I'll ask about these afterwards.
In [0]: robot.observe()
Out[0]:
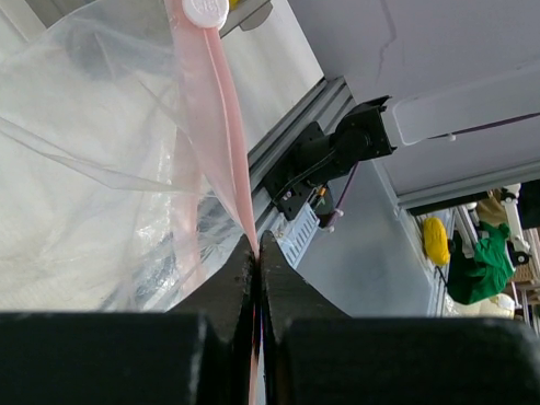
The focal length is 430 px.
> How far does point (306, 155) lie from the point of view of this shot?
~59.4 centimetres.
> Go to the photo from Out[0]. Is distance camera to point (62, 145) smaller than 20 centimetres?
No.
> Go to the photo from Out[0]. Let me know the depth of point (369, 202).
~80.6 centimetres.
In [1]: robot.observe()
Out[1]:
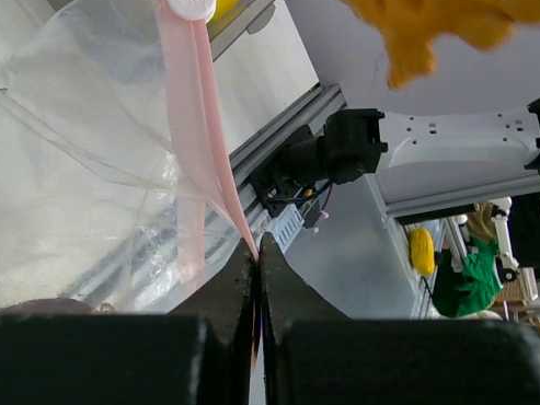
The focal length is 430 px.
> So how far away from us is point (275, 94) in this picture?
~66.7 centimetres.
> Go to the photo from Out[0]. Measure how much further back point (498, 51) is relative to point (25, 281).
~42.2 centimetres.
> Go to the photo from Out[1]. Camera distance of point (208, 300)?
~8.9 centimetres.
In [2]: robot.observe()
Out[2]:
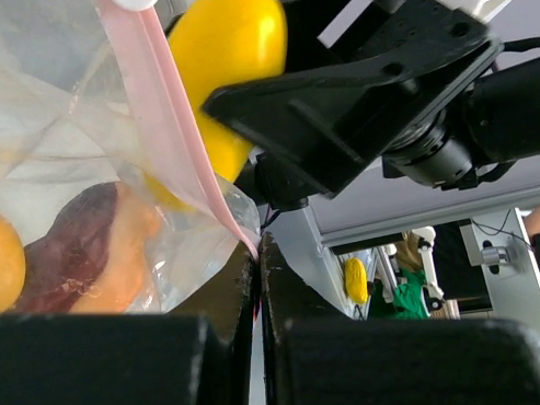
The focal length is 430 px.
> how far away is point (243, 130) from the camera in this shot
~18.4 centimetres.
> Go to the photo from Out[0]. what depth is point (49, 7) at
~35.4 centimetres.
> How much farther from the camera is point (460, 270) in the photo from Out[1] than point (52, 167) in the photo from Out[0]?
108.1 centimetres.
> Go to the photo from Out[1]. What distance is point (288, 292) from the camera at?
~9.4 centimetres.
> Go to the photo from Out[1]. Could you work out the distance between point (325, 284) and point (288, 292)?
~59.5 centimetres.
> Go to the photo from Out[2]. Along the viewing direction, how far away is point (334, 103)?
~19.1 centimetres.
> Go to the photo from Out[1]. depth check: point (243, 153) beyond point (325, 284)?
No.
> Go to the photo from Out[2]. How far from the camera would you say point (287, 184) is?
~59.7 centimetres.
